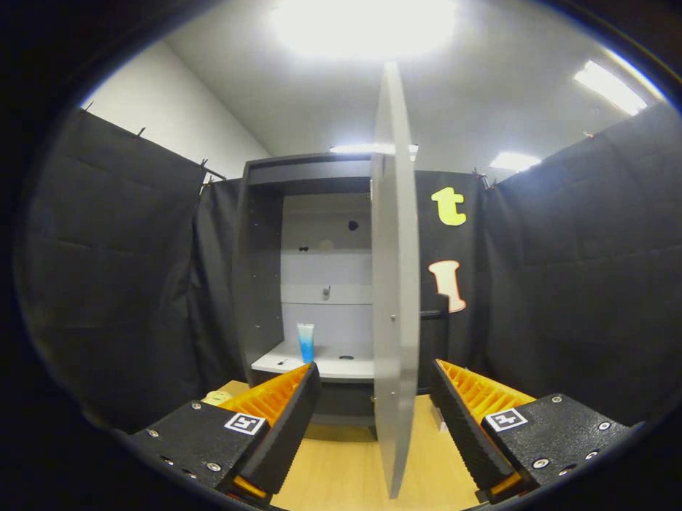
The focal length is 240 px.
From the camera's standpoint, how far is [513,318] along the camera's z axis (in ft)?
2.578

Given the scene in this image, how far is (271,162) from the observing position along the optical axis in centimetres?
56.6

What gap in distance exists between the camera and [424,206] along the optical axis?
1072mm

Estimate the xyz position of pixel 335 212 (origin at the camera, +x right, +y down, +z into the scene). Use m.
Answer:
(-0.024, -0.181, 0.867)

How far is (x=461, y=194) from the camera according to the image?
1.054 meters

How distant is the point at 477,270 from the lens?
98.5cm

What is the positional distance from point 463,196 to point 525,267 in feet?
1.672

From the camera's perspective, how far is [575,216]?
0.547m

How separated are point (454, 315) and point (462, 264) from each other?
273mm

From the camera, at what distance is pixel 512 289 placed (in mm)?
822

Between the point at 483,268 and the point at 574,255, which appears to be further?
the point at 483,268

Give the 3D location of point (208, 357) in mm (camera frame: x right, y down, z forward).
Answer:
(-728, 595, 1012)

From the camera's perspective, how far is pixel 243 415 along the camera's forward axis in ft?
0.228

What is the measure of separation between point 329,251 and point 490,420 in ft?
2.651

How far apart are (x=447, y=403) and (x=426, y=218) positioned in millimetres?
1071

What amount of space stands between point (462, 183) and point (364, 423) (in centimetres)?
125.0

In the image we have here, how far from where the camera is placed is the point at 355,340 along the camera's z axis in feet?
2.631

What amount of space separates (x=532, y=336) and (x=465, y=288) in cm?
41.1

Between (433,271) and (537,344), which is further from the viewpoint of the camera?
(433,271)

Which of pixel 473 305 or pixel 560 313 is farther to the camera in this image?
pixel 473 305

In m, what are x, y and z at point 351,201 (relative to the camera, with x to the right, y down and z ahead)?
(0.034, -0.229, 0.863)
